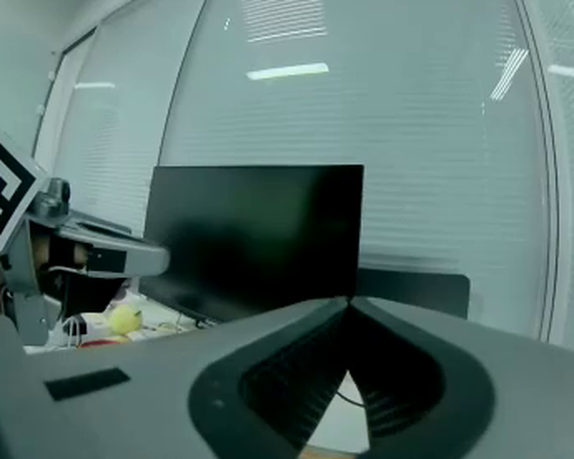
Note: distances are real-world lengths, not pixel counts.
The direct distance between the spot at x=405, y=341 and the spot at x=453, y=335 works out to 1.6 centimeters.
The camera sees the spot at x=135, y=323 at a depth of 67.6 centimeters.
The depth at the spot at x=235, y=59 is 78.9 centimeters.
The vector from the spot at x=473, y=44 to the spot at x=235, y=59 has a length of 80.0 centimeters.
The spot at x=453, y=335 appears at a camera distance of 6.8 centimeters.
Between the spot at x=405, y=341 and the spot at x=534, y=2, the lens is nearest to the spot at x=405, y=341.
